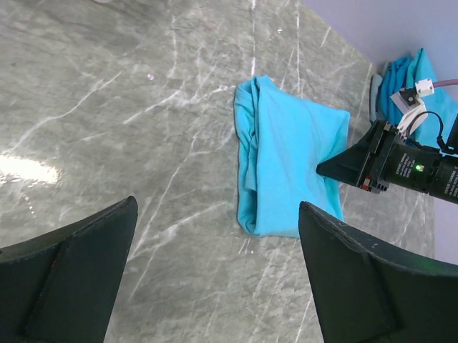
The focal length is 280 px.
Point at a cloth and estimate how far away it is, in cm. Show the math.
Pixel: (288, 133)
Edges: (291, 96), (291, 236)
Size in the image = 236 − 96 = 140 px
Real size ≈ 20.5 cm
Distance from the camera = focal length × real size / size in the image = 280 × 20.5 / 140 = 41.0 cm
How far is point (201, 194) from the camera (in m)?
0.35
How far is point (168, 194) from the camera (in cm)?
32.2
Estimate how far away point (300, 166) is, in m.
0.41
